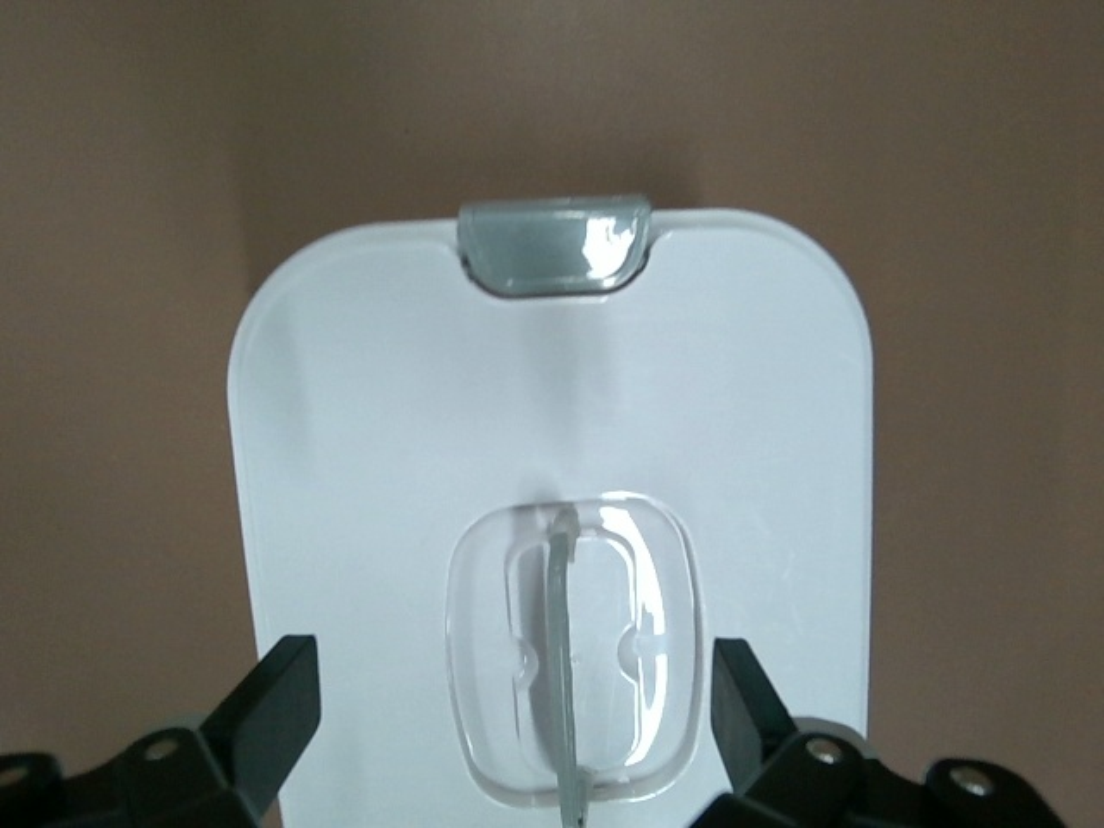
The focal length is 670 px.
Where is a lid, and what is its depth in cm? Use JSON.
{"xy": [523, 483], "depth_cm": 24.2}
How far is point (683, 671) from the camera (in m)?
0.258
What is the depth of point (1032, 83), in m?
0.387
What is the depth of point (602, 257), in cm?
22.8
